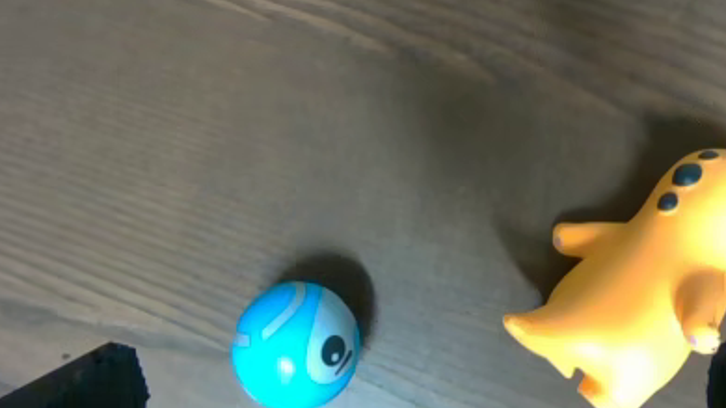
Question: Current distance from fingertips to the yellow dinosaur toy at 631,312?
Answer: 18.9 centimetres.

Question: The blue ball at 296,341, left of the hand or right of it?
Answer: Left.

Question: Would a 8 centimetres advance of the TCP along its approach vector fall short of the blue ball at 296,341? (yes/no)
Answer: Yes.

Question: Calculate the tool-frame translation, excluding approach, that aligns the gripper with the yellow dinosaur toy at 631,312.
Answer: 9.1 centimetres right and 9.8 centimetres down.

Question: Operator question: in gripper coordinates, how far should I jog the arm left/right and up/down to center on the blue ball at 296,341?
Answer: 5.3 centimetres left and 11.2 centimetres down.

